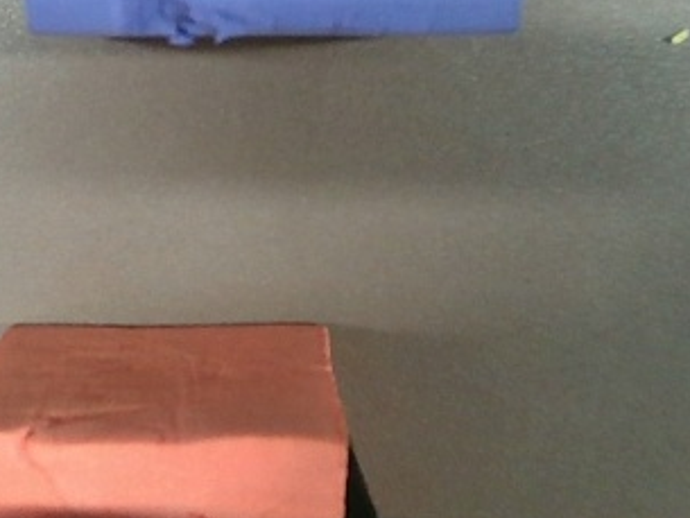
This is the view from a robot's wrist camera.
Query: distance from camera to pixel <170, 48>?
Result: Approx. 16.1 cm.
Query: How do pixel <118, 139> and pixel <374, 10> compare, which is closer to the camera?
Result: Pixel <374, 10>.
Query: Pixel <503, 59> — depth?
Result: Approx. 17.1 cm.
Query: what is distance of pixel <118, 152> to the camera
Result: Approx. 16.4 cm.
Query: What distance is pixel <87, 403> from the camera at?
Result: Approx. 13.1 cm.
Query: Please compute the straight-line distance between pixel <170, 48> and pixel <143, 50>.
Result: Approx. 0.5 cm.
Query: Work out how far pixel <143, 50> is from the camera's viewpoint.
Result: Approx. 16.0 cm.
